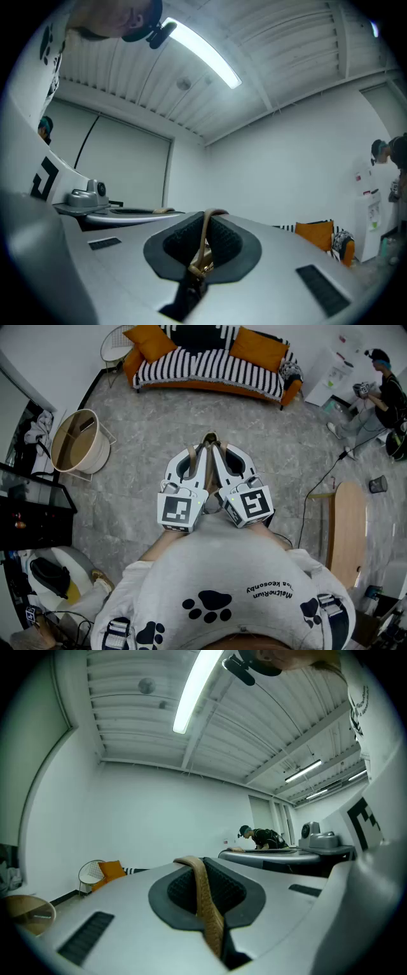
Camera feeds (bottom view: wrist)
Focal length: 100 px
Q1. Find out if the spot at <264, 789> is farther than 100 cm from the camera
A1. Yep.

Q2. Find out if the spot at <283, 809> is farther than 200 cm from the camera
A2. Yep.

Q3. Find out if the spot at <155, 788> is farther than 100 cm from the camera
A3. Yep.

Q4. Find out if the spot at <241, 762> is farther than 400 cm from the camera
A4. Nope.

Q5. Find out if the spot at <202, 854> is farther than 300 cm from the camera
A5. Nope.

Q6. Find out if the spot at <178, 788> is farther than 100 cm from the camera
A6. Yep.

